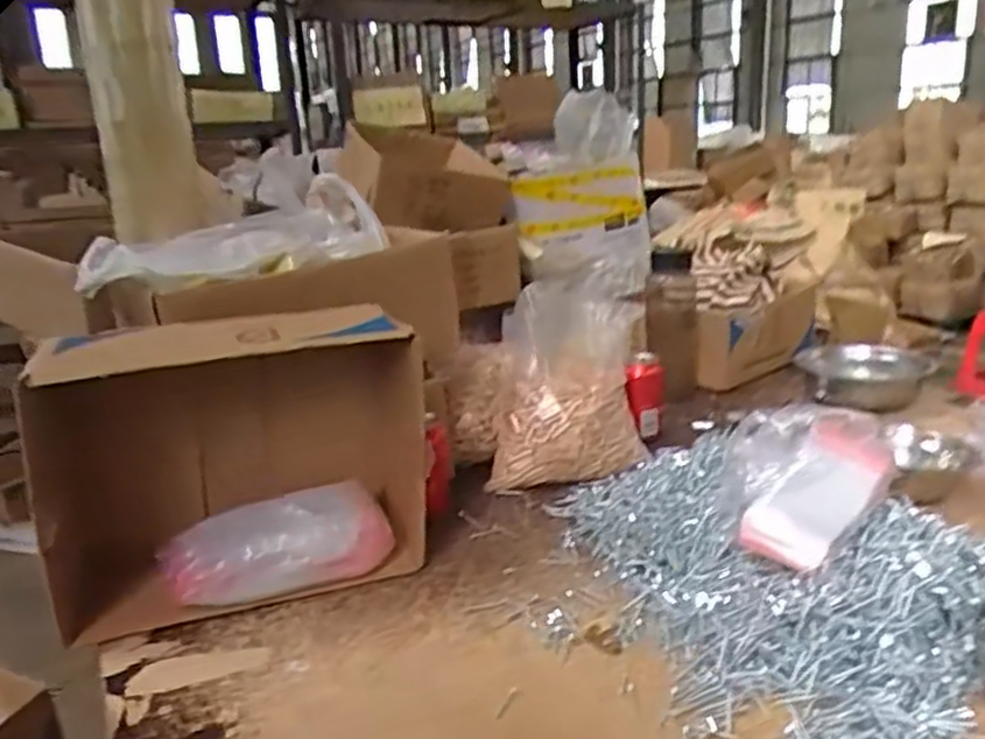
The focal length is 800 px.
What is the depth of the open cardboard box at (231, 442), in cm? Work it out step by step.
Opposite edges: (28, 498), (424, 444)
Real size ≈ 37.4 cm
Size in the image = √((424 - 28)² + (498 - 444)²) = 400 px
Distance from the camera = focal length · real size / size in the image = 800 · 37.4 / 400 = 74.8 cm
